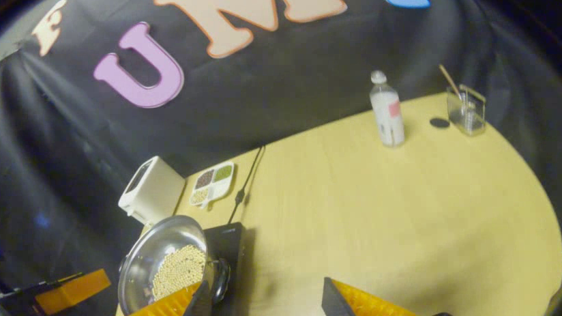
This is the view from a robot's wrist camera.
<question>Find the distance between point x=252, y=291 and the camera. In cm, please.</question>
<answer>It's roughly 32.9 centimeters from the lens.</answer>
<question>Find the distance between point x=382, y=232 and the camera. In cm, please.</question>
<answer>It's roughly 32.7 centimeters from the lens.</answer>
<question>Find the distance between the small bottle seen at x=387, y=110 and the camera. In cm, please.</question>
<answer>It's roughly 40.7 centimeters from the lens.</answer>
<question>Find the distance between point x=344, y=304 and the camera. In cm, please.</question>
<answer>It's roughly 7.9 centimeters from the lens.</answer>
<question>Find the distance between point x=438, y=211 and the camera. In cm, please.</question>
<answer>It's roughly 30.4 centimeters from the lens.</answer>
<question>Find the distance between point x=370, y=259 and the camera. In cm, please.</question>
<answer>It's roughly 29.5 centimeters from the lens.</answer>
